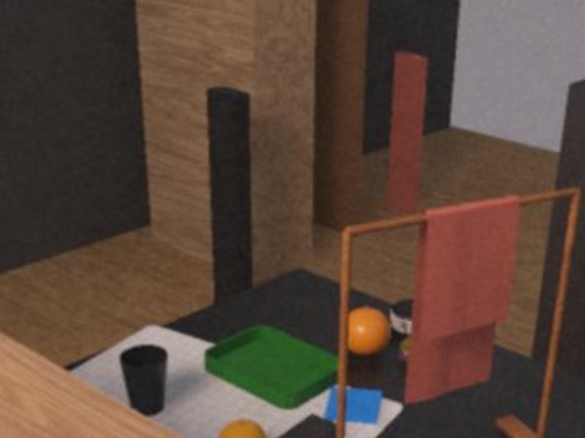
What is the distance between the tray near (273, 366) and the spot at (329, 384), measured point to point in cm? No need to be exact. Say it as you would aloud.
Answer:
Eleven centimetres.
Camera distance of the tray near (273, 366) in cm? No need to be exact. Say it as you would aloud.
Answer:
One hundred forty-four centimetres.
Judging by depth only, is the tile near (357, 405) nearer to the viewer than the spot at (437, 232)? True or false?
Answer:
False.
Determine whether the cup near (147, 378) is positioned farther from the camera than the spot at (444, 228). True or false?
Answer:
True.
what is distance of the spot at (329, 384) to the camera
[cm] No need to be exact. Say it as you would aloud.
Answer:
One hundred thirty-eight centimetres.
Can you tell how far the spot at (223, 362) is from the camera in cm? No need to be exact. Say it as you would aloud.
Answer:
One hundred forty-five centimetres.
